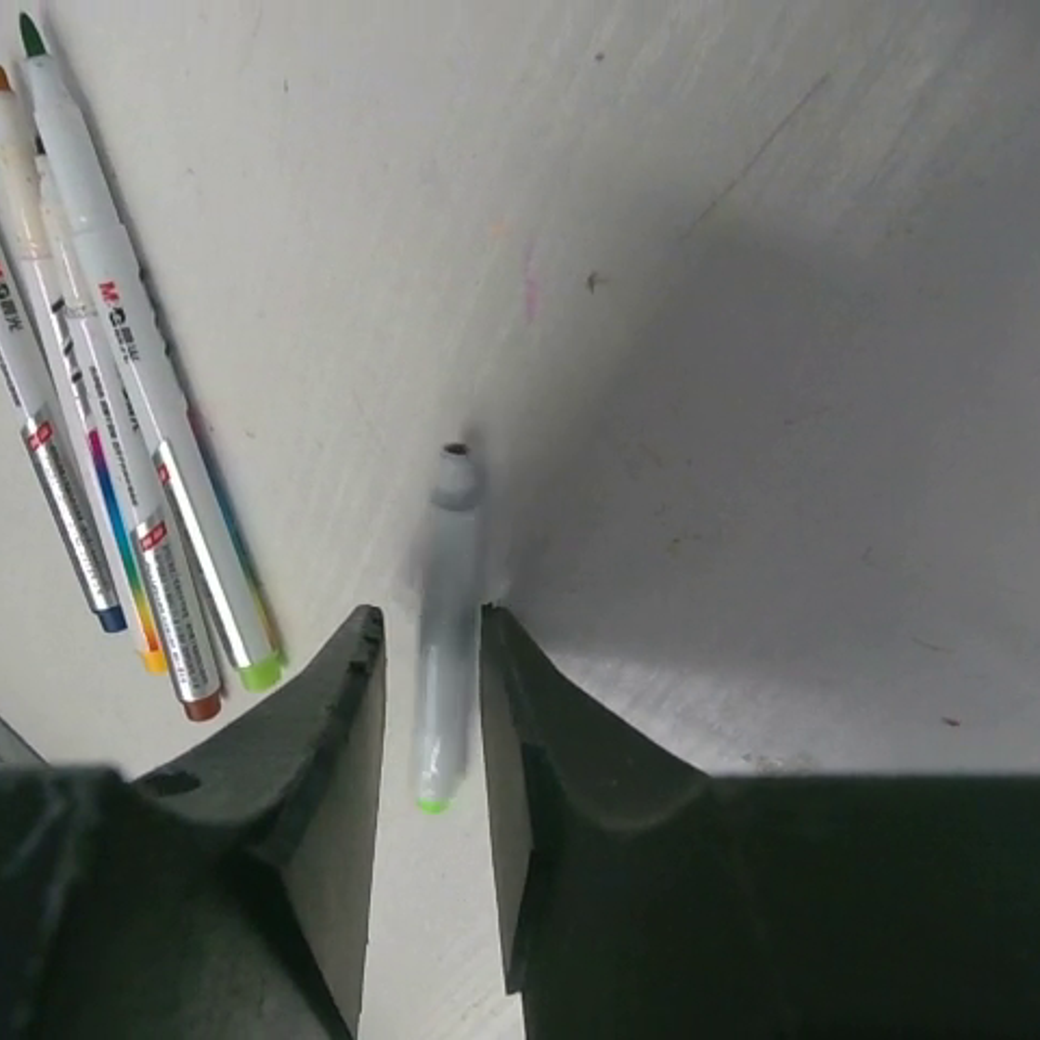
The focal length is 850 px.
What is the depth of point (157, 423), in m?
0.167
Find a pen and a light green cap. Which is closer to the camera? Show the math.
Pen: at (100, 239), depth ≈ 15.6 cm
Light green cap: at (263, 670), depth ≈ 18.5 cm
Depths: 15.6 < 18.5
Closer: pen
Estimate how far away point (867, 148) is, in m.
0.092
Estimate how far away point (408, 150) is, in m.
0.121
